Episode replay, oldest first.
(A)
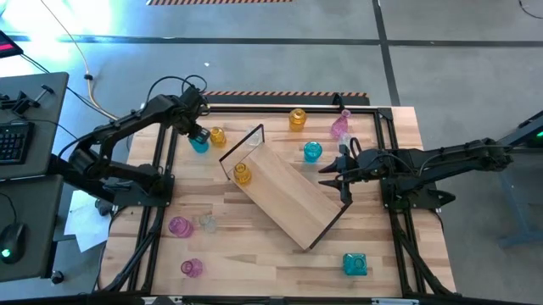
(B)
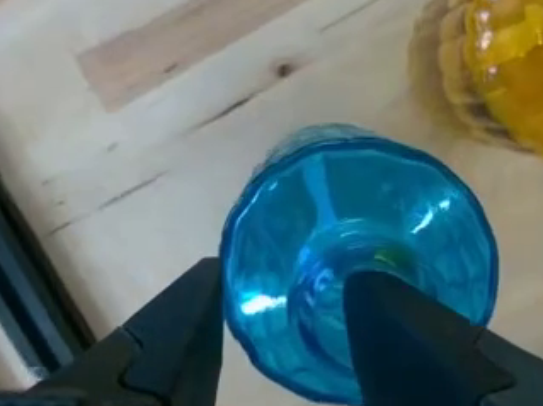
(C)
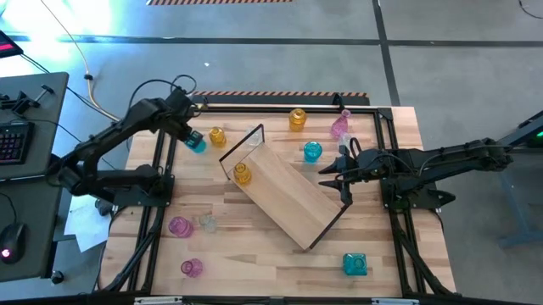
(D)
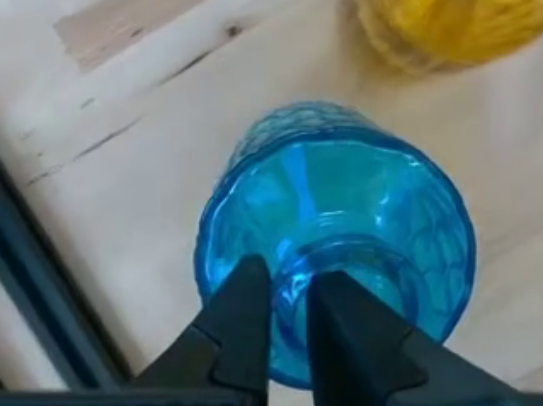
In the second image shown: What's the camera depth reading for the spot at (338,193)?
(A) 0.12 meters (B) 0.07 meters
(A)
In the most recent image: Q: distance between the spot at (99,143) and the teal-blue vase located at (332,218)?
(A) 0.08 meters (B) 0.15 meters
(B)
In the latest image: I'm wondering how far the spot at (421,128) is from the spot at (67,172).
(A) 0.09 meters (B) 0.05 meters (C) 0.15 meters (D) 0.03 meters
(C)
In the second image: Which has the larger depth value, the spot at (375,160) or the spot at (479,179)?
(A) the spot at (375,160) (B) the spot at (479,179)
(B)
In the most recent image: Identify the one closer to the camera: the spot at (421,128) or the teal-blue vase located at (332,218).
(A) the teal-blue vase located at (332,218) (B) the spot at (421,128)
(A)
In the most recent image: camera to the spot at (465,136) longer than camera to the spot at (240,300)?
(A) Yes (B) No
(A)
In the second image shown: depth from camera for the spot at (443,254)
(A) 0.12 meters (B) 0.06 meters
(A)
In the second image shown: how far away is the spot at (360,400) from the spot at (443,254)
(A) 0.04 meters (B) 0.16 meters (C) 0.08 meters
(A)
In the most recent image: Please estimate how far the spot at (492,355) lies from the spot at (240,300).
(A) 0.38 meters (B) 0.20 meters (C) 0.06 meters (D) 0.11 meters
(B)
